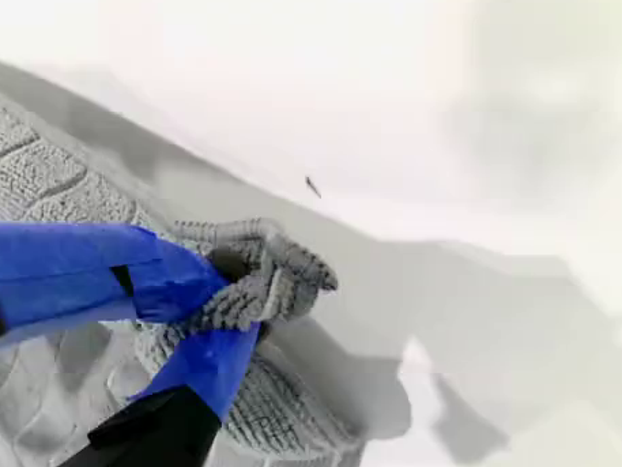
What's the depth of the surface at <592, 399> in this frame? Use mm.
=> 167
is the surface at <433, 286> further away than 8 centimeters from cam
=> Yes.
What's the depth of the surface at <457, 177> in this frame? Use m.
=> 0.170
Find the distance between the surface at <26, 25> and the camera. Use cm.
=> 23.9
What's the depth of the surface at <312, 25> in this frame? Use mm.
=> 181
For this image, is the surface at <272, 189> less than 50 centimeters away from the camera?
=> Yes.
